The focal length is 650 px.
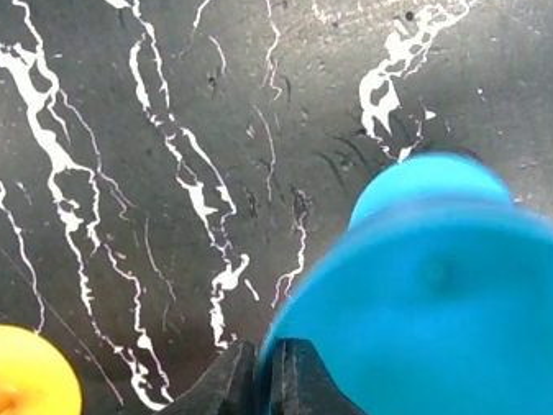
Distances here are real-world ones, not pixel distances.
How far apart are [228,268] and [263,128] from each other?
0.218 feet

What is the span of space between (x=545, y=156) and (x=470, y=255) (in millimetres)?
110

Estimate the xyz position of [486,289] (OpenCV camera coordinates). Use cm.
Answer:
(6.0, 2.3, 18.1)

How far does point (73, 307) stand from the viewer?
322 mm

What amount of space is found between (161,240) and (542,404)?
0.629 feet

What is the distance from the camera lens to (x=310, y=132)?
0.284 m

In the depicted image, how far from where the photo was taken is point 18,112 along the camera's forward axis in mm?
305

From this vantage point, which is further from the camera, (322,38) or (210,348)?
(210,348)

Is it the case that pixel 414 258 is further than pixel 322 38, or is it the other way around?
pixel 322 38

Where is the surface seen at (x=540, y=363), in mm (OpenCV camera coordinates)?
(72, 42, 169)

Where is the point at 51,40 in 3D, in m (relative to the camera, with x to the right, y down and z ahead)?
(-0.099, -0.073, 0.296)

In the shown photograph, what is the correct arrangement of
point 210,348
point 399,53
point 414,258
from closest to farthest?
point 414,258 < point 399,53 < point 210,348

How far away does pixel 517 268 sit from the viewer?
0.571ft

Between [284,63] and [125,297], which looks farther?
[125,297]

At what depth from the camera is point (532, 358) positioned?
17.1 cm

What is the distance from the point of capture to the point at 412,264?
0.185m

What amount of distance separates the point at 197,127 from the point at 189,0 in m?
0.052

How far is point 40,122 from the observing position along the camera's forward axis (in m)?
0.305

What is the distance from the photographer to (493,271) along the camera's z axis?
179 mm

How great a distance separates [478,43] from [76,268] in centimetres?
20.9

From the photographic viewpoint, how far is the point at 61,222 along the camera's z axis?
0.313 m

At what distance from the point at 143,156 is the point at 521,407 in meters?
0.198

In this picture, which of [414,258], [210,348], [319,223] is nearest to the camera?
[414,258]
